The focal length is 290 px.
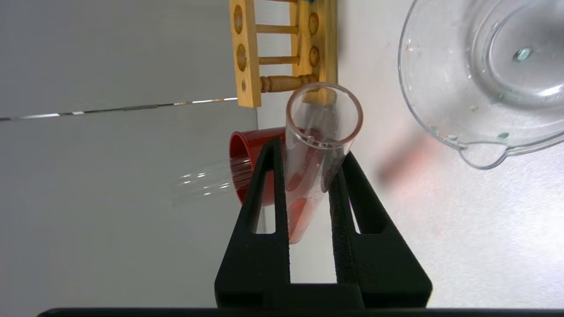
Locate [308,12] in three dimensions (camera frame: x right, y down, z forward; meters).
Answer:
(0.028, -0.136, 0.269)

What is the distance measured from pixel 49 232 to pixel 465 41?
1.624 feet

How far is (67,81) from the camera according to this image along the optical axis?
0.35m

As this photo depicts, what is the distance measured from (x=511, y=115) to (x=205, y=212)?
42.6 cm

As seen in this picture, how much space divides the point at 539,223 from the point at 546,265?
0.02 meters

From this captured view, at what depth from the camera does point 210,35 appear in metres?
0.41

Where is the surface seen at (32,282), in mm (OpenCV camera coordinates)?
(-333, 170, 380)

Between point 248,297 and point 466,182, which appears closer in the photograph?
point 248,297

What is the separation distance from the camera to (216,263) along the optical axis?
0.51m

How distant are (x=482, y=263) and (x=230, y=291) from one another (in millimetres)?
174

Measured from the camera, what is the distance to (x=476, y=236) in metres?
0.17

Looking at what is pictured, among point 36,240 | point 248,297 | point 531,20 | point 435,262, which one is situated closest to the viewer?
point 248,297

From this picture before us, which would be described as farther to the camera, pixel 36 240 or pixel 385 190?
pixel 36 240

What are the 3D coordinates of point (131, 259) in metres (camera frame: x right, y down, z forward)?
(-0.227, 0.159, 0.436)

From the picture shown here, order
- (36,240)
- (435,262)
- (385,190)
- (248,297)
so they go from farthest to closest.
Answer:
1. (36,240)
2. (385,190)
3. (435,262)
4. (248,297)

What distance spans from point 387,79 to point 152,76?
12.46 inches

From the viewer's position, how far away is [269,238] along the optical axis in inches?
3.19

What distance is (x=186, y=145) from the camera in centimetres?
43.5

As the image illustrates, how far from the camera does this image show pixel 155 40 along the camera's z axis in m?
0.38

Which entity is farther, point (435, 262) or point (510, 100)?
point (435, 262)

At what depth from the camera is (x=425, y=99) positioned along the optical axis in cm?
17.8

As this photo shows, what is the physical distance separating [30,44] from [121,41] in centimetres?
9.5

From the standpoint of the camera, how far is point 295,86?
10.63 inches
